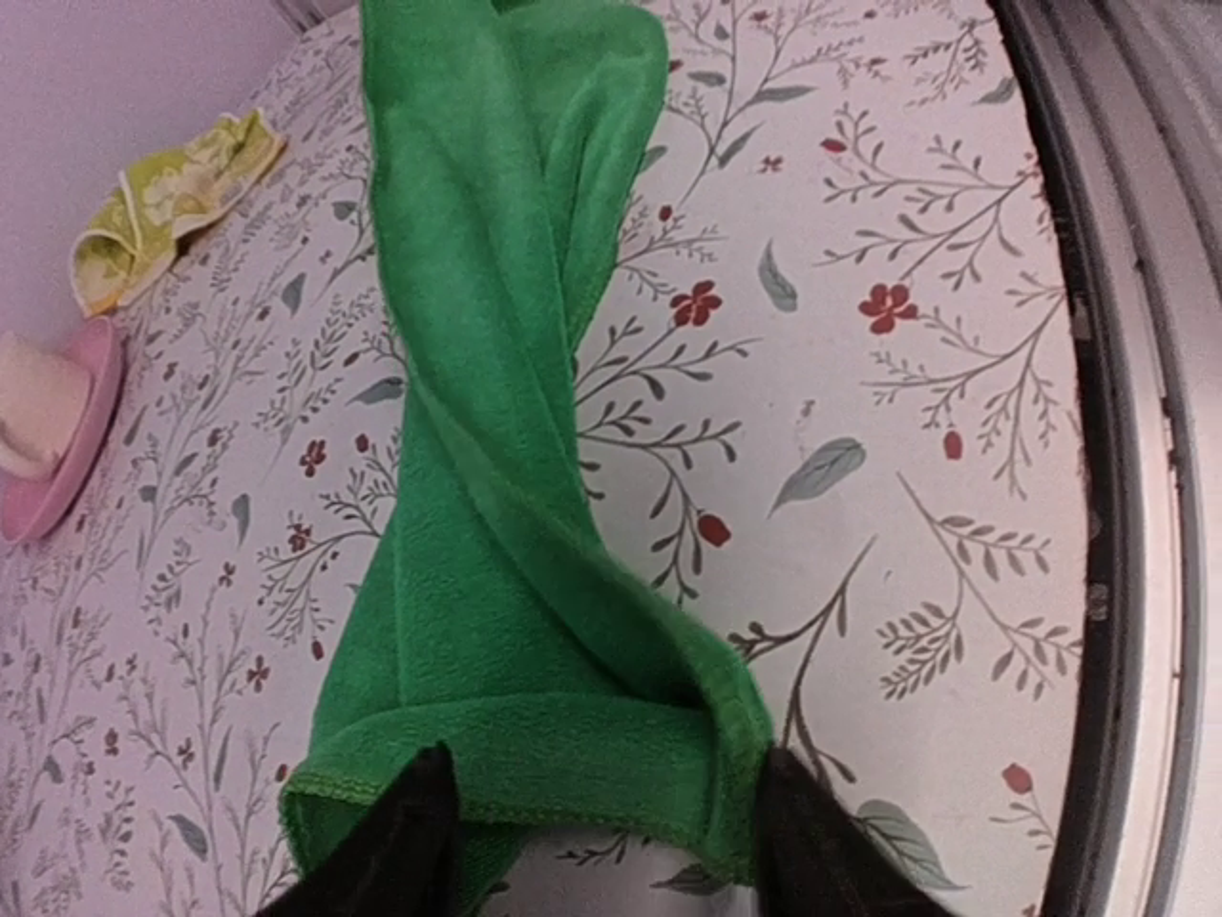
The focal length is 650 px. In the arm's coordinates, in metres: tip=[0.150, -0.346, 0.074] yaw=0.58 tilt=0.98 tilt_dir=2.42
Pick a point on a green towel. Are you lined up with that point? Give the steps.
Green towel: pixel (587, 705)
Spot straight below the gripper: (679, 774)
Offset right in the picture ≈ -0.021 m
Offset up in the picture ≈ 0.016 m
Picture right, in the arm's axes = (cos(yaw), sin(yaw)) = (cos(0.58), sin(0.58)) = (0.836, 0.548)
Picture up, in the arm's axes = (-sin(yaw), cos(yaw)) = (-0.548, 0.836)
Move = offset right × picture right + offset up × picture up = -0.021 × (0.836, 0.548) + 0.016 × (-0.548, 0.836) = (-0.026, 0.002) m
Goal = tip + move = (0.150, -0.346) + (-0.026, 0.002) = (0.124, -0.344) m
Length of the move = √((-0.026)² + 0.002²) = 0.026 m
Lined up (within 0.02 m)? 0.026 ≥ 0.02, so no
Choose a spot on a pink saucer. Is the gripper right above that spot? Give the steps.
Pink saucer: pixel (52, 501)
Spot straight below the gripper: (679, 774)
Offset right in the picture ≈ -0.426 m
Offset up in the picture ≈ 0.126 m
Picture right, in the arm's axes = (cos(yaw), sin(yaw)) = (cos(0.58), sin(0.58)) = (0.836, 0.548)
Picture up, in the arm's axes = (-sin(yaw), cos(yaw)) = (-0.548, 0.836)
Move = offset right × picture right + offset up × picture up = -0.426 × (0.836, 0.548) + 0.126 × (-0.548, 0.836) = (-0.425, -0.128) m
Goal = tip + move = (0.150, -0.346) + (-0.425, -0.128) = (-0.275, -0.474) m
Length of the move = √((-0.425)² + (-0.128)²) = 0.444 m
Lined up (within 0.02 m)? 0.444 ≥ 0.02, so no
